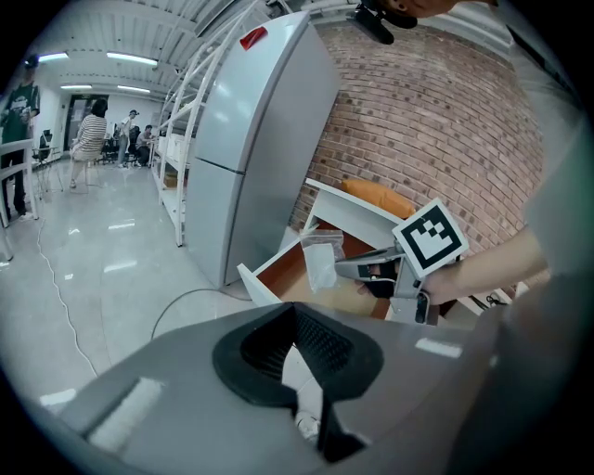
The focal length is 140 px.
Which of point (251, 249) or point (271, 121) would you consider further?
point (251, 249)

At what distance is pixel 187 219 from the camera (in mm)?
797

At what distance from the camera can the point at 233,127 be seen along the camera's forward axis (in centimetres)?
43.7

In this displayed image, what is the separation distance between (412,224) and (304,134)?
2.550ft

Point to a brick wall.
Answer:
(436, 120)

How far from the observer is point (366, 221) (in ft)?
1.07

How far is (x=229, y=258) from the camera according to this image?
2.258ft

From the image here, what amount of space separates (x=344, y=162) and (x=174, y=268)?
4.315ft

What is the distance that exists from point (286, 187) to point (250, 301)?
28.50 inches

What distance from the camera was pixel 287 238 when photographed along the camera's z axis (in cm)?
110.9

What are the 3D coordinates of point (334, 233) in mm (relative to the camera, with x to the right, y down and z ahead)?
(74, -8, 258)

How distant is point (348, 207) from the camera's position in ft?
1.13

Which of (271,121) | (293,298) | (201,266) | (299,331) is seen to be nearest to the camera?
(299,331)

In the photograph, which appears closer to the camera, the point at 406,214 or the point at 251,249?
the point at 406,214

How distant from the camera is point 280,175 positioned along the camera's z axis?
700 mm

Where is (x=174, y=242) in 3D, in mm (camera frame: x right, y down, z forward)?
(-963, 41, 918)

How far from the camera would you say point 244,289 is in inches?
32.78

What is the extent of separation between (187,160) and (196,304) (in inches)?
35.27

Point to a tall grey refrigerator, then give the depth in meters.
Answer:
(254, 148), 0.482 meters
